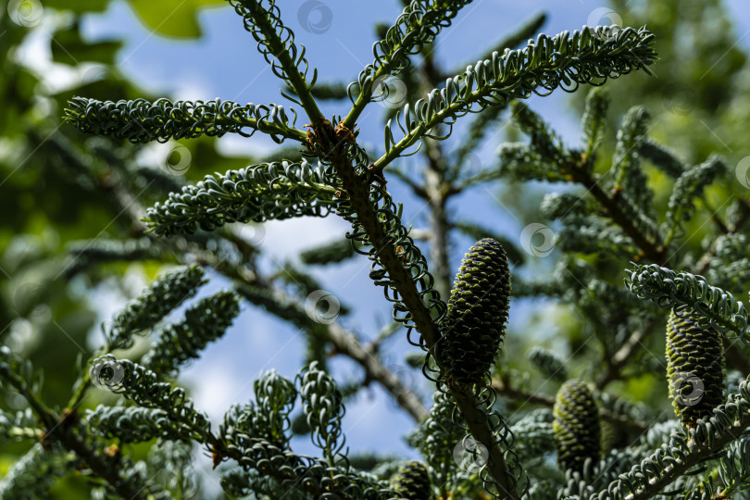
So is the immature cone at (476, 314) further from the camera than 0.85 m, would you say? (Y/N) N
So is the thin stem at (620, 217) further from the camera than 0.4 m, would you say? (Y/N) Y
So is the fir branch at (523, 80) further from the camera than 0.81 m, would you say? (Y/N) N
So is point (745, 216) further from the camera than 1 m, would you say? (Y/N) N
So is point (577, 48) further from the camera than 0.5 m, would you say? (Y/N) N
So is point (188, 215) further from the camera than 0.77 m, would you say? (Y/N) N
